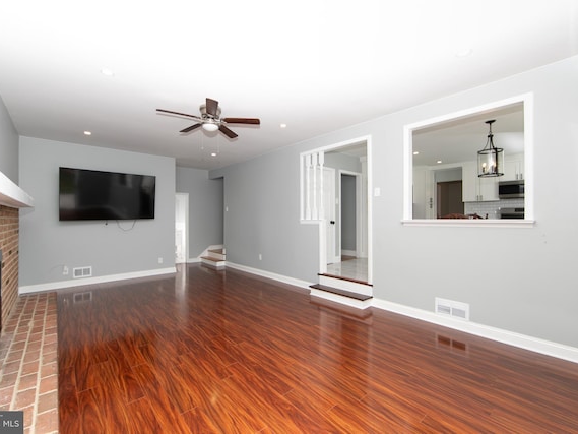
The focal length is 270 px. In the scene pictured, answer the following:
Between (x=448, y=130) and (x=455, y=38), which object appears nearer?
(x=455, y=38)

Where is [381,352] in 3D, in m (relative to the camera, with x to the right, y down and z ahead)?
(0.87, 1.28, 2.60)

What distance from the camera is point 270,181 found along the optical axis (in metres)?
5.73

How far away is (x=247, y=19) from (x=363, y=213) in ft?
18.6

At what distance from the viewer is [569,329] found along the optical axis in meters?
2.51

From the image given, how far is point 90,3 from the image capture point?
5.63ft

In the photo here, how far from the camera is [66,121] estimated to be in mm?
3760

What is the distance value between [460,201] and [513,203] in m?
1.39

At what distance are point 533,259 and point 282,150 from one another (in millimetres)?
4100

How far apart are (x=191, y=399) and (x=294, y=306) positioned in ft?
7.11

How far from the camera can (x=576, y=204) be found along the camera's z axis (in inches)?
98.4

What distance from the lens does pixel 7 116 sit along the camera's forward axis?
134 inches

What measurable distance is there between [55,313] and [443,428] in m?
4.26

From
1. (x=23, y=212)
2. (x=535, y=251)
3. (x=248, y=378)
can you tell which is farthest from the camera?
(x=23, y=212)

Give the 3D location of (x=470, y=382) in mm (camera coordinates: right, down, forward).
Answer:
(1400, 1280, 2152)

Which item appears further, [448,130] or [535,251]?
[448,130]

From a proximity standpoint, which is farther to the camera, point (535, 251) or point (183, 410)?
point (535, 251)

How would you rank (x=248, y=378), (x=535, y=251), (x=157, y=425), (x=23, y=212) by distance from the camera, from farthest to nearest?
1. (x=23, y=212)
2. (x=535, y=251)
3. (x=248, y=378)
4. (x=157, y=425)

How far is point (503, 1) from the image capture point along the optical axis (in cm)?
184

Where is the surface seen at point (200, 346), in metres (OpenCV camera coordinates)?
(-0.88, 1.27, 2.63)

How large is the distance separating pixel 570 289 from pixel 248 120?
137 inches

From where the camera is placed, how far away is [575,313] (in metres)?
2.49

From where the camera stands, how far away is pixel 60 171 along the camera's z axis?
455 cm
